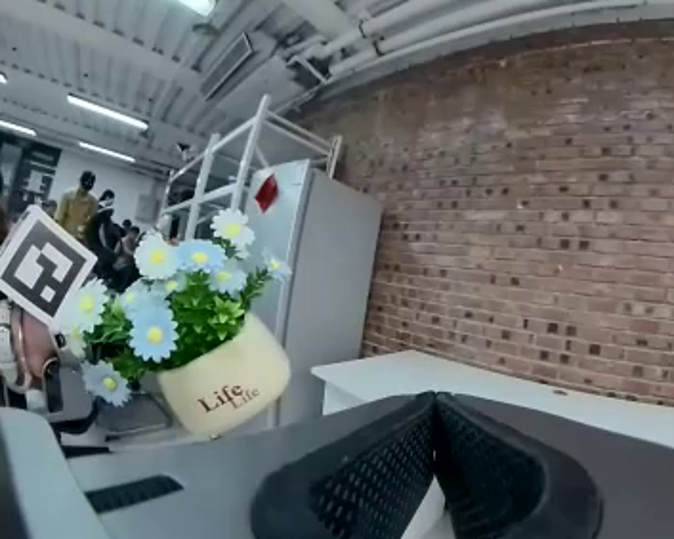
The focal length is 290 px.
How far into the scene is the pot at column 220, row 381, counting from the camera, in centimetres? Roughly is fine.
24 cm
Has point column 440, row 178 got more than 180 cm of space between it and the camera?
No
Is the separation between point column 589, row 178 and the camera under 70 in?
Yes
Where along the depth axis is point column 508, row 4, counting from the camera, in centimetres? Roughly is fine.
92 cm
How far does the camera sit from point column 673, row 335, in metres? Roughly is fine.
0.55 m
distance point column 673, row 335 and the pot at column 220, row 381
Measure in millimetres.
1284 mm
